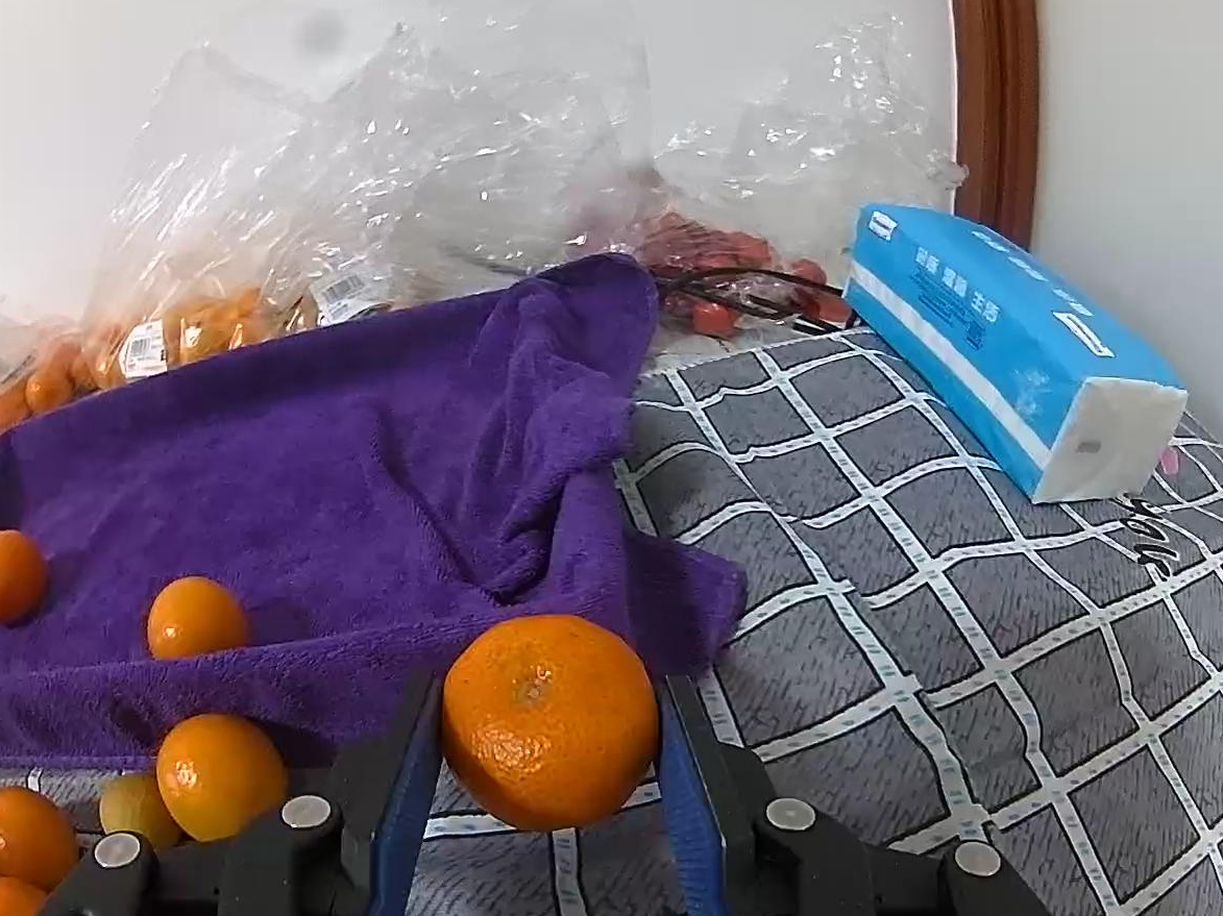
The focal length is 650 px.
Operator: Nearer to camera: the large orange near x=549, y=706, or the blue tissue pack near x=1066, y=395?
A) the large orange
B) the blue tissue pack
Robot: A
Operator: Do you know how wide the large orange near x=549, y=706 is?
A) 3.7 cm
B) 7.7 cm
Robot: A
Operator: distance camera the purple towel near x=393, y=485
A) 63.1 cm
B) 38.3 cm
C) 23.2 cm
D) 104.0 cm
Robot: C
